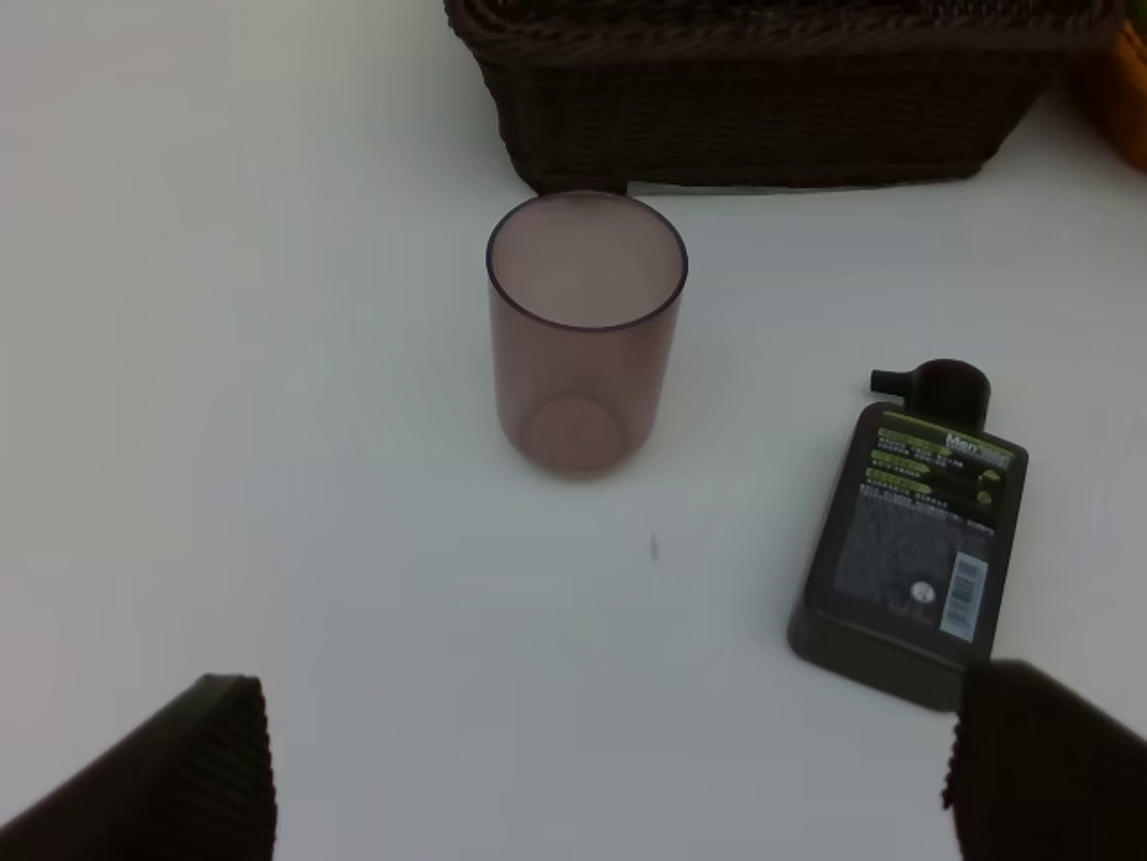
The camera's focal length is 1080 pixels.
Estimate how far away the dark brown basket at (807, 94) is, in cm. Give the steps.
Physical size: about 24.3 cm
Edges: (493, 95), (1034, 95)
Size in the image = 1034 - 493 = 541 px
Depth = focal length * physical size / size in the image = 1080 * 24.3 / 541 = 48.5 cm
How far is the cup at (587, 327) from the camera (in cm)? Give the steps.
Physical size: about 10.7 cm
Edges: (587, 192), (587, 472)
Size in the image = 472 - 192 = 280 px
Depth = focal length * physical size / size in the image = 1080 * 10.7 / 280 = 41.3 cm
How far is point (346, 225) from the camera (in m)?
0.511
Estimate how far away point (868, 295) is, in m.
0.502
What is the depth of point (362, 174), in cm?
53.0
